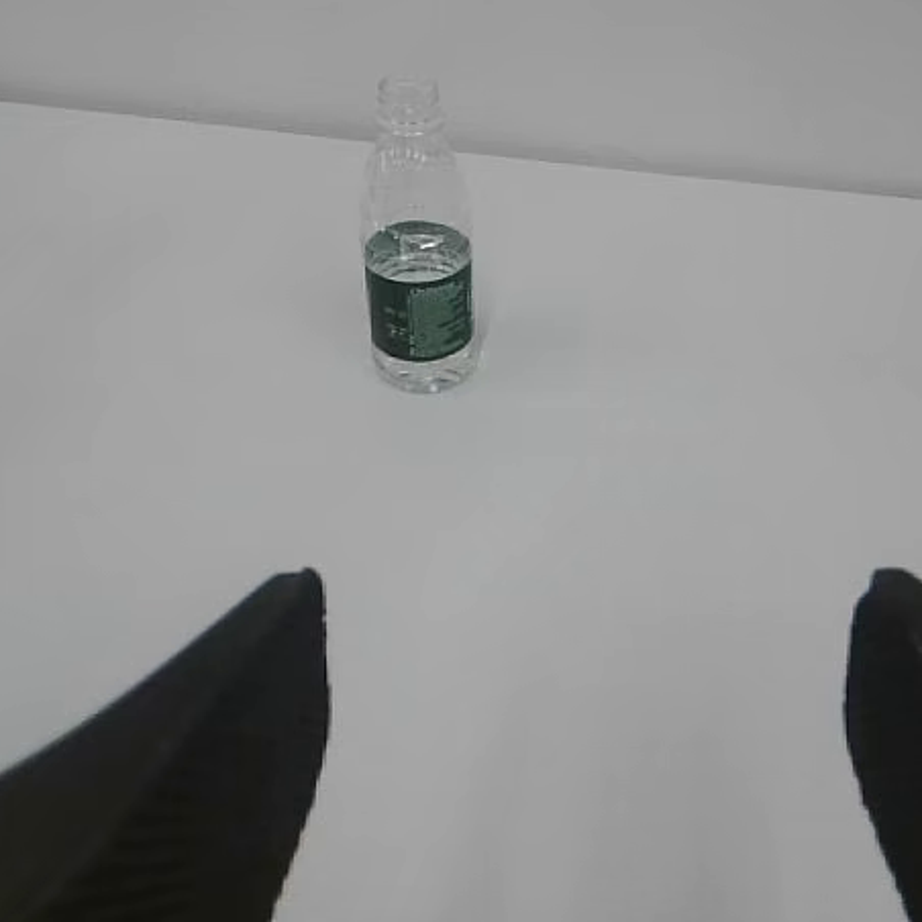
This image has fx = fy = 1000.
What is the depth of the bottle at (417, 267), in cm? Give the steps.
Actual size ≈ 16.8 cm
Edges: (408, 79), (424, 391)
Size in the image = √((424 − 408)² + (391 − 79)²) = 312 px
Distance = focal length × actual size / size in the image = 1000 × 16.8 / 312 = 53.8 cm
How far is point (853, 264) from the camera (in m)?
0.701
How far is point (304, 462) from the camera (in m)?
0.518
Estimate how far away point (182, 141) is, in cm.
73.9
